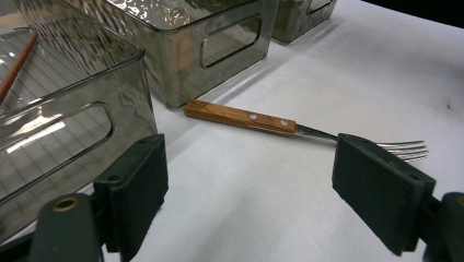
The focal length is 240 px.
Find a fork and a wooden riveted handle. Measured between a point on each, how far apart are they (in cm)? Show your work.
Fork: pixel (412, 151), depth: about 21.1 cm
Wooden riveted handle: pixel (201, 110), depth: about 20.9 cm
Difference in the image plane: about 19.1 cm
Depth difference = 21.1 - 20.9 = 0.2 cm
Straight-line distance = sqrt(difference in the image plane^2 + depth difference^2) = sqrt(19.1^2 + 0.2^2) = 19.1 cm
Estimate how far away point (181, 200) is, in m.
0.162
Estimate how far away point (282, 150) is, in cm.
20.0
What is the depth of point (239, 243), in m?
0.147
